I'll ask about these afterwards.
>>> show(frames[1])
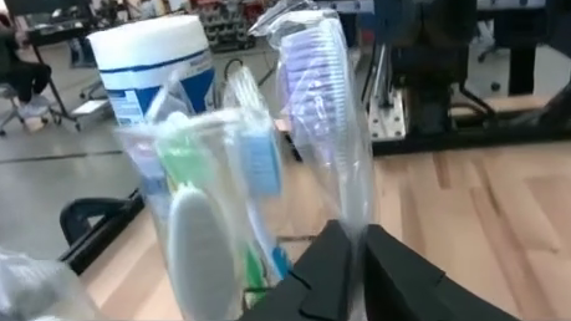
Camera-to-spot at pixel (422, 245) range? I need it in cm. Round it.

33 cm.

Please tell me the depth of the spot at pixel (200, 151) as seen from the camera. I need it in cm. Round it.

14 cm.

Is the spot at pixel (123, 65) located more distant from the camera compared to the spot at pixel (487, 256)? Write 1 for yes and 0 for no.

1

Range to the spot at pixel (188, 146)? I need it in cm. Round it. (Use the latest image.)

14 cm.

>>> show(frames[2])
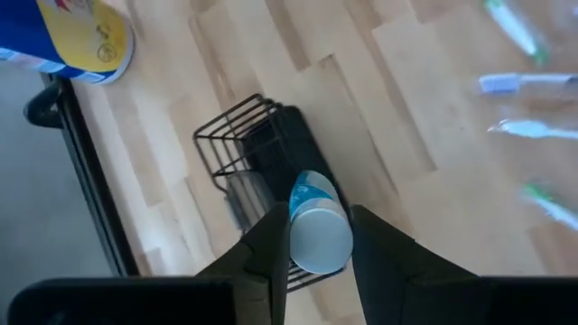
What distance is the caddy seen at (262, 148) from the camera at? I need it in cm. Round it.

31 cm.

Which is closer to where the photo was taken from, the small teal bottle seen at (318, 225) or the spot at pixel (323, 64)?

The small teal bottle seen at (318, 225).

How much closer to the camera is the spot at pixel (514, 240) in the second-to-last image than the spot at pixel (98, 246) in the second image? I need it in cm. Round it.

9 cm.

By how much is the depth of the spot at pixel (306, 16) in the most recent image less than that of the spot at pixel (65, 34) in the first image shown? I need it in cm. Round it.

321 cm.

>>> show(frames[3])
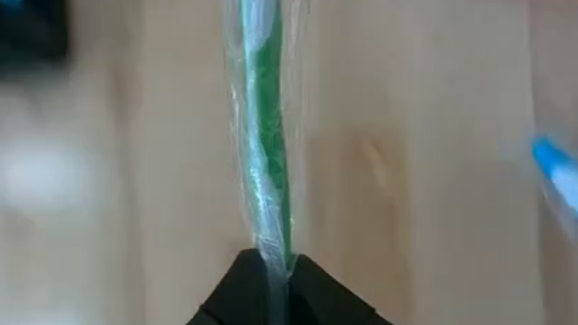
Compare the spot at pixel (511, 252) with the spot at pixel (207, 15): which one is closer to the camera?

The spot at pixel (511, 252).

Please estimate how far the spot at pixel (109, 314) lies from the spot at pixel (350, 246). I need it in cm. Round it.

14 cm.

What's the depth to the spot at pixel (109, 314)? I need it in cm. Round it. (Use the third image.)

23 cm.

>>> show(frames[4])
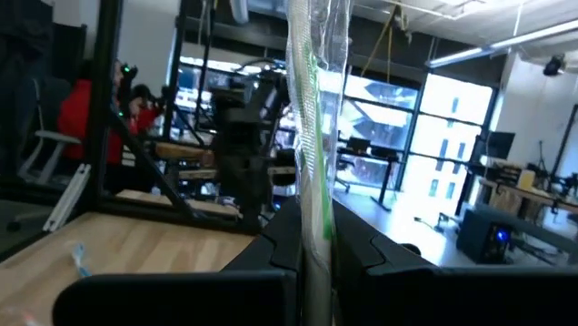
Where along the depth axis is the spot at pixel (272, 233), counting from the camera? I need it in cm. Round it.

7 cm.

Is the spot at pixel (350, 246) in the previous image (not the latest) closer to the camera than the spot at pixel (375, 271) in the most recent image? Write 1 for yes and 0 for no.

0

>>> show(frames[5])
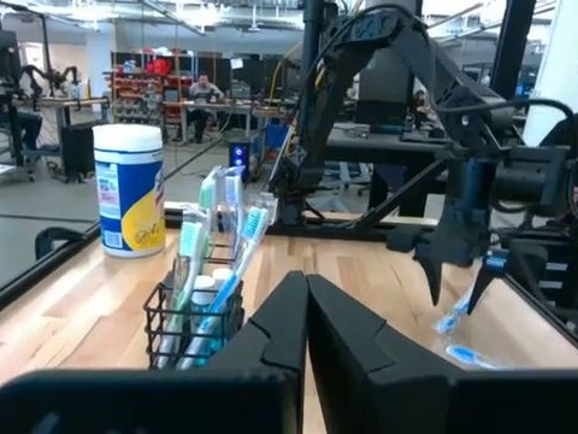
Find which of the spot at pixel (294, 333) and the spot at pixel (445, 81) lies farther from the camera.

The spot at pixel (445, 81).

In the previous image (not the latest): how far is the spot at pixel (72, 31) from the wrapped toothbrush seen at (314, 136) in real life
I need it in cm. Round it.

410 cm.

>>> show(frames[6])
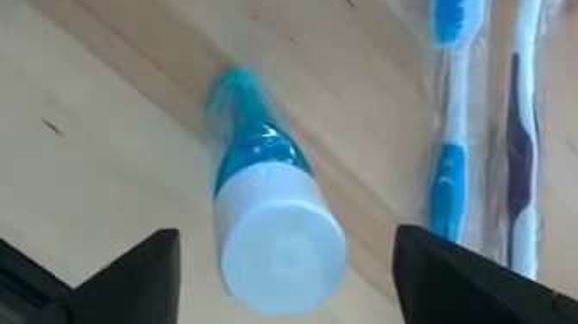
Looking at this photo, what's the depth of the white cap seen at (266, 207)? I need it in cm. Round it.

10 cm.

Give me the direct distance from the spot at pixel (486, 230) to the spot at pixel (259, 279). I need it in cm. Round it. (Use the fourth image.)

347 cm.

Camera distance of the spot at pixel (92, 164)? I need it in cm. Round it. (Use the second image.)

40 cm.

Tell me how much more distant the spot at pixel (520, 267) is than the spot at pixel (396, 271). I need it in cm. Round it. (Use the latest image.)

10 cm.

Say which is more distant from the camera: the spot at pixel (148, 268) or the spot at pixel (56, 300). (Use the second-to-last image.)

The spot at pixel (148, 268).

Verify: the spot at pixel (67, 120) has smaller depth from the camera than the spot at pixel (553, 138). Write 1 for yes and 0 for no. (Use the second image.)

0

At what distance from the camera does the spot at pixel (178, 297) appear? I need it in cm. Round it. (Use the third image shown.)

22 cm.

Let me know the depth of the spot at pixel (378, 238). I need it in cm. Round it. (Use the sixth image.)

21 cm.

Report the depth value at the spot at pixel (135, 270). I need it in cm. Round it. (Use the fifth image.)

50 cm.

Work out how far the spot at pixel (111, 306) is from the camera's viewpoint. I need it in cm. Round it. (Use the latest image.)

7 cm.

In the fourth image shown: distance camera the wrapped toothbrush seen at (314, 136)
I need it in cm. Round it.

10 cm.

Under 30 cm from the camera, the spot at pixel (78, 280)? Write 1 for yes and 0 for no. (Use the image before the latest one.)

0

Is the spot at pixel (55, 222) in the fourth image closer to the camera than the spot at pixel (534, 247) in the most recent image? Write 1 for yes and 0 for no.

0

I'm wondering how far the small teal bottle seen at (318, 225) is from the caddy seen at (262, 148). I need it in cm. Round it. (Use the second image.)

22 cm.

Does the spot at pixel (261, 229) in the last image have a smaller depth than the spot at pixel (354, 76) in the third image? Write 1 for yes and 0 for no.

1

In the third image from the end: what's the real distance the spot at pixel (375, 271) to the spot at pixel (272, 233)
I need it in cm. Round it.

3 cm.

